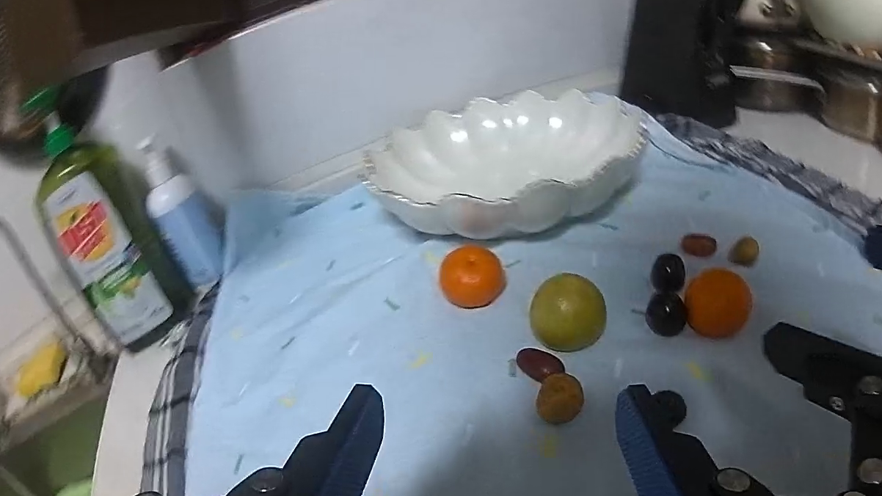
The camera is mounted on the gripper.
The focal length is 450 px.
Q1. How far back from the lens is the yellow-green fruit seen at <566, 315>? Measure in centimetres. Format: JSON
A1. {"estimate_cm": 26.3}

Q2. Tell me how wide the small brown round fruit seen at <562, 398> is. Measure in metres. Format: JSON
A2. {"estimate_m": 0.025}

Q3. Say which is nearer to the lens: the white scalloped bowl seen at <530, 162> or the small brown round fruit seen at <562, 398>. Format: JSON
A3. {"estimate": "small brown round fruit"}

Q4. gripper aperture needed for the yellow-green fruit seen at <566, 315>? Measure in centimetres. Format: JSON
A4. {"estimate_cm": 4.7}

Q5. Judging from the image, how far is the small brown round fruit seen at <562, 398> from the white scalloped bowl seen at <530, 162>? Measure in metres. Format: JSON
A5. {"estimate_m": 0.333}

